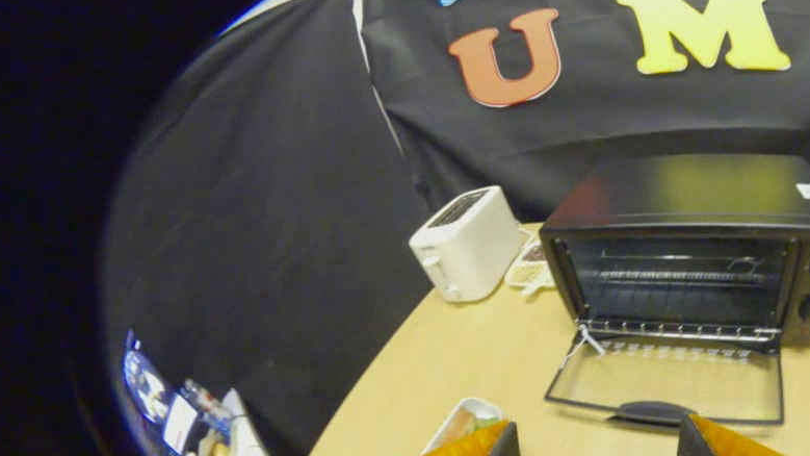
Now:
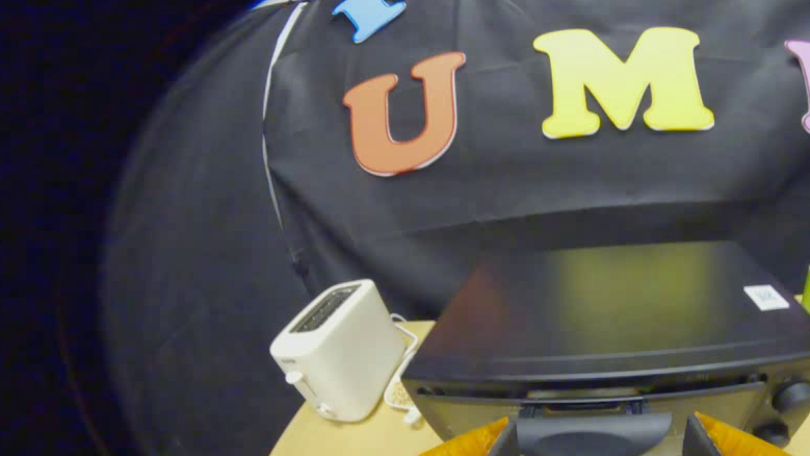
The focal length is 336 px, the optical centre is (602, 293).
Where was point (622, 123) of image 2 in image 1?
[707, 62]
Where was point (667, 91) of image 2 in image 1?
[743, 37]
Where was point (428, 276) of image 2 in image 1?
[542, 186]
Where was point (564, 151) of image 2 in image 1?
[658, 84]
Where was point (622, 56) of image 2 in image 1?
[699, 9]
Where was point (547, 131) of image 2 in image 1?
[642, 68]
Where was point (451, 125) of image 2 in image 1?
[556, 65]
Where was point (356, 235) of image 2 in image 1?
[477, 155]
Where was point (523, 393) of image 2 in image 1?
[630, 244]
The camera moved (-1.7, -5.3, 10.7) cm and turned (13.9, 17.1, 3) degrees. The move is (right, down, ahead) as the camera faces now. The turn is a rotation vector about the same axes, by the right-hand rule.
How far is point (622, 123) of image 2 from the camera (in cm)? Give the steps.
Match in image 1: (707, 62)
Lens distortion: too large to triangulate
Depth by eye ≈ 58.6 cm
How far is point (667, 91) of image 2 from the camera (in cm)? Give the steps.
Match in image 1: (743, 37)
Lens distortion: too large to triangulate
Depth by eye ≈ 55.8 cm
